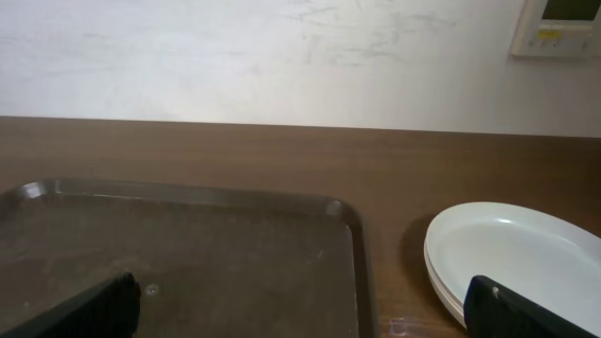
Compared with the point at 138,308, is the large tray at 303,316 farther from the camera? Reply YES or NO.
YES
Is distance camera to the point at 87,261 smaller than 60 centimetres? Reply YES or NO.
YES
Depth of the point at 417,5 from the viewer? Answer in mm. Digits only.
528
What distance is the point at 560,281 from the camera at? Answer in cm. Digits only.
31.8
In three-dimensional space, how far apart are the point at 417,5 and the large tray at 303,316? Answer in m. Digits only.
0.482
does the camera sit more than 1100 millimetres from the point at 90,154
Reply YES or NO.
NO
